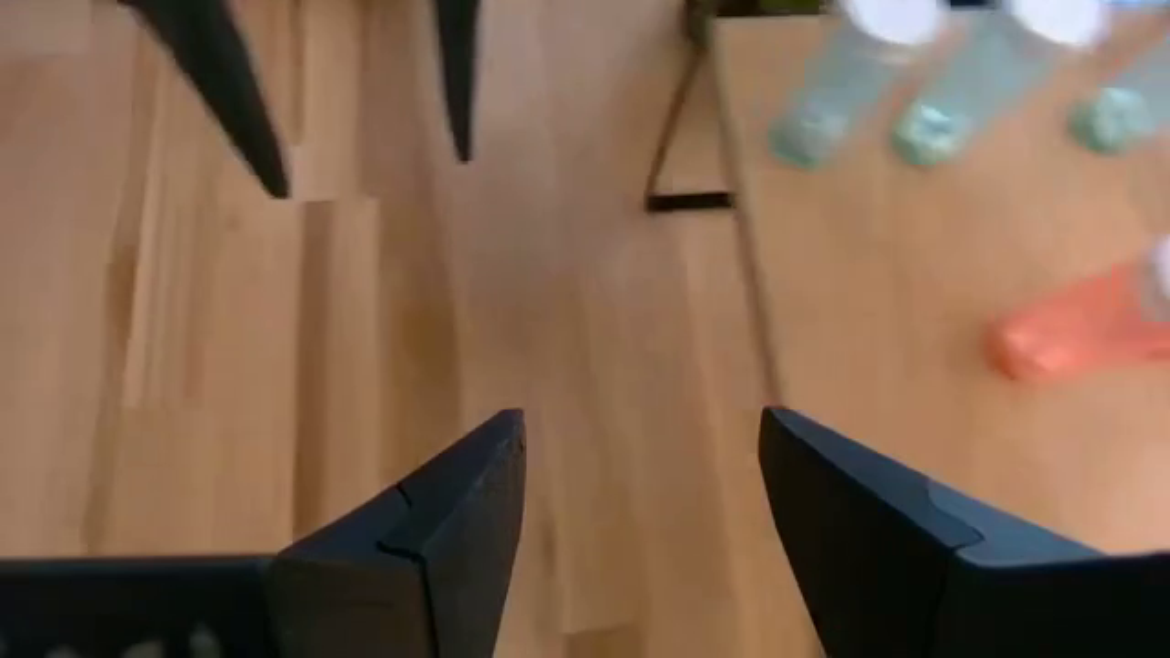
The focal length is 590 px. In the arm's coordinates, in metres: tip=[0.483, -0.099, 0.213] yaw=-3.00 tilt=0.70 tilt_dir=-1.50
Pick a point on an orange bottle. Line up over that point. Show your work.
Orange bottle: at (1094, 328)
Going straight down, the gripper lands at: (593, 503)
Offset right in the picture ≈ 0.157 m
Offset up in the picture ≈ 0.047 m
Picture right, in the arm's axes = (cos(yaw), sin(yaw)) = (cos(-3.00), sin(-3.00)) = (-0.990, -0.141)
Picture up, in the arm's axes = (-sin(yaw), cos(yaw)) = (0.141, -0.990)
Move = offset right × picture right + offset up × picture up = 0.157 × (-0.990, -0.141) + 0.047 × (0.141, -0.990) = (-0.149, -0.069) m
Goal = tip + move = (0.483, -0.099) + (-0.149, -0.069) = (0.334, -0.168) m
Length of the move = √((-0.149)² + (-0.069)²) = 0.164 m
Lined up before moving (within 0.02 m)? 0.164 ≥ 0.02, so no
